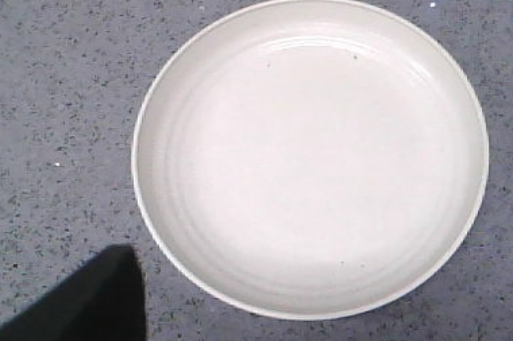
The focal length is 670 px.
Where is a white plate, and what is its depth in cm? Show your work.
Pixel: (311, 150)
Edges: (132, 158), (488, 158)
Size in pixels = 488 − 132 = 356 px
Real size ≈ 19.0 cm
Distance from the camera = focal length × real size ÷ size in pixels = 670 × 19.0 ÷ 356 = 35.8 cm
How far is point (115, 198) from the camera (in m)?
0.377
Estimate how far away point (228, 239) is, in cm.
35.9
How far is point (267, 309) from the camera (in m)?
0.324
